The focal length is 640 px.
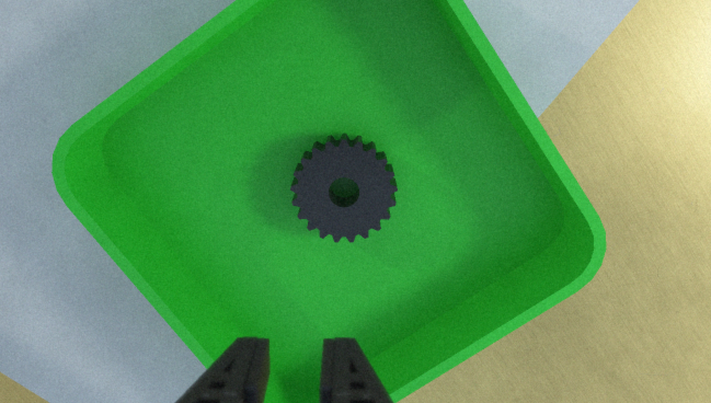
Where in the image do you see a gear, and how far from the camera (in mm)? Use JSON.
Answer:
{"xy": [336, 207], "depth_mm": 300}

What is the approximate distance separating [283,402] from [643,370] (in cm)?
19.6

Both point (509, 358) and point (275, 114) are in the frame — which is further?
point (509, 358)

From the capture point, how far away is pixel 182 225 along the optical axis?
32.1 centimetres

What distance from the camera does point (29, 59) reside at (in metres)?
0.301

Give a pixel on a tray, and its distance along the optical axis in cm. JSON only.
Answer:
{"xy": [241, 138], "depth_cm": 30.9}

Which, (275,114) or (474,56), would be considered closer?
(474,56)

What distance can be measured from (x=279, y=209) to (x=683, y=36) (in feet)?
0.689

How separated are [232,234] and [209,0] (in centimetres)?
11.4

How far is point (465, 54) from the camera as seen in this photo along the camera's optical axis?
0.298 meters

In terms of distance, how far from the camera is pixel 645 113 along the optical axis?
12.16 inches

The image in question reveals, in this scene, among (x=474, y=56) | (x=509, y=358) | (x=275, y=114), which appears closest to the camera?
(x=474, y=56)

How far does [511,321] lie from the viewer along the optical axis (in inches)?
11.42

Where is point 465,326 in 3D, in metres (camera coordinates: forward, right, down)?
(0.310, 0.053, 0.061)

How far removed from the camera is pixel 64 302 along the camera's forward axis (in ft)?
1.101

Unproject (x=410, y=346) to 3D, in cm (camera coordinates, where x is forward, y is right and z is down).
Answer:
(32.7, 2.8, 7.4)

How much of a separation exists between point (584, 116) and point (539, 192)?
0.042 metres

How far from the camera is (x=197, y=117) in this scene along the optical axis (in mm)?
306

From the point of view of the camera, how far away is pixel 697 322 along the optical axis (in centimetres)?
34.0
